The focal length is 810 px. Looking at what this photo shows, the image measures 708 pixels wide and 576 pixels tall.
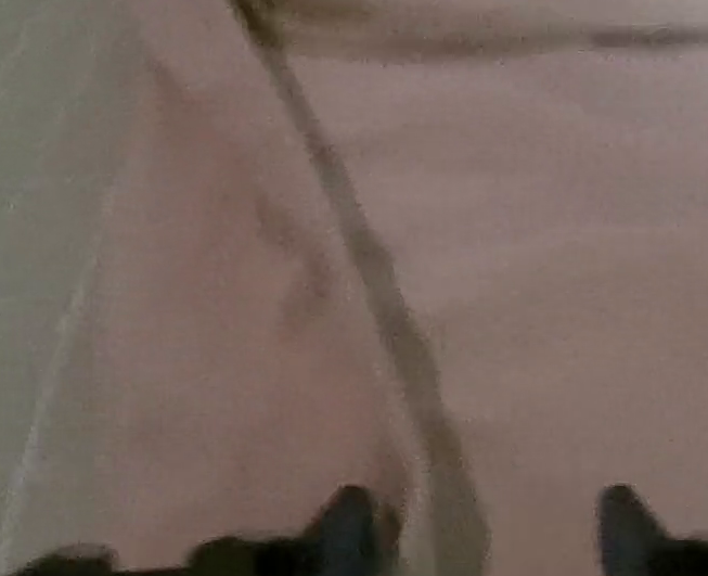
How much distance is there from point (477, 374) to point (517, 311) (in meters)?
0.021

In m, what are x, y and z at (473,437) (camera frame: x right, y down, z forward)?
(0.028, 0.036, 0.189)

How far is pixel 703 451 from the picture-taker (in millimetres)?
175

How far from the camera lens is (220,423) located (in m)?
0.204

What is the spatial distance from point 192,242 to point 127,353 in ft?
0.130

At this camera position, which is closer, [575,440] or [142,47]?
[575,440]

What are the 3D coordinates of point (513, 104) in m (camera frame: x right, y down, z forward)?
(0.051, -0.060, 0.256)

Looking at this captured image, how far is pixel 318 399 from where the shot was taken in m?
0.200

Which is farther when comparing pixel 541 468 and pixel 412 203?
pixel 412 203

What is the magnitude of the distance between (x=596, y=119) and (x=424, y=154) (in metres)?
0.056

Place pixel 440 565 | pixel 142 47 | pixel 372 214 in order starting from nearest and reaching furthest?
pixel 440 565 < pixel 372 214 < pixel 142 47

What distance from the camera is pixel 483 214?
0.753 feet

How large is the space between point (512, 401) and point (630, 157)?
0.091m

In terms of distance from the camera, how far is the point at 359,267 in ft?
0.737

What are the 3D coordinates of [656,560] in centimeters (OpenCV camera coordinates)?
(3.6, 3.3, 9.0)

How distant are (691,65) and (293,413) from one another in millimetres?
179

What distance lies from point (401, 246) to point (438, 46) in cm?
9.4

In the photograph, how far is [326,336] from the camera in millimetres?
210

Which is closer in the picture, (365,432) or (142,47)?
(365,432)

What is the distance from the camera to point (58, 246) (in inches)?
10.52

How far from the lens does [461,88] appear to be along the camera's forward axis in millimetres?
264

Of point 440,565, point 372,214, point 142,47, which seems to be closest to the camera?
point 440,565

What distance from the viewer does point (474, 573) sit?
0.557 feet
